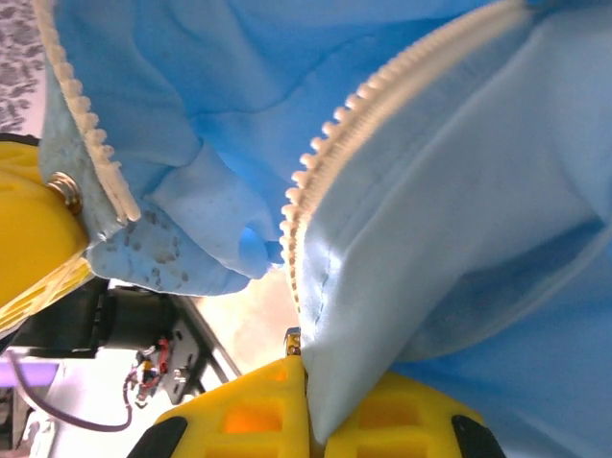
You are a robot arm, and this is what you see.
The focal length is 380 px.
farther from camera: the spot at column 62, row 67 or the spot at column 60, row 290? the spot at column 60, row 290
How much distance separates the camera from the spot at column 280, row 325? 11.7 inches
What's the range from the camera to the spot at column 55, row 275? 3.6 inches
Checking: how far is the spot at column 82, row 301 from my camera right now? 13.6 inches
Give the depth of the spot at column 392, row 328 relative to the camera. 2.7 inches
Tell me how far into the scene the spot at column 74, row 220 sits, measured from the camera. 3.5 inches
